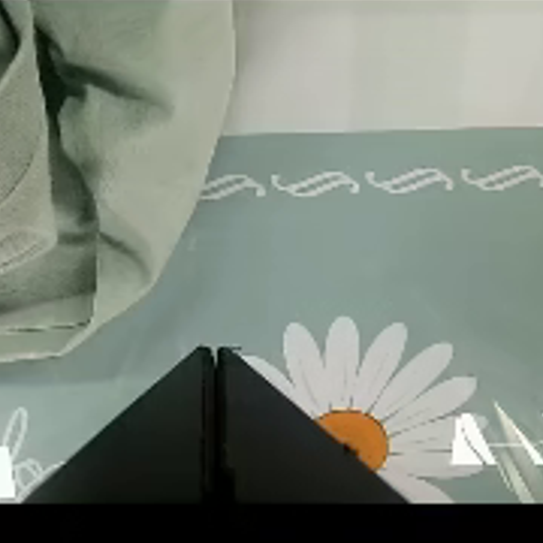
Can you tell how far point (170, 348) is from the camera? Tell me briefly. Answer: Close to 0.28 metres.
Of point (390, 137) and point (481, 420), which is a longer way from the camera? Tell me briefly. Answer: Point (481, 420) is the farther one.
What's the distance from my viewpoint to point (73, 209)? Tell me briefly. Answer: About 0.26 metres.
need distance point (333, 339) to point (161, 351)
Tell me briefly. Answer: Approximately 0.07 metres.
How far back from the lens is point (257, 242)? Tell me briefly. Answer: Its depth is about 0.27 metres.
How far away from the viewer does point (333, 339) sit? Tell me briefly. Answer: Estimated at 0.29 metres.
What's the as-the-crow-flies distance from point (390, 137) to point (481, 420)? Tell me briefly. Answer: Straight line: 0.13 metres.
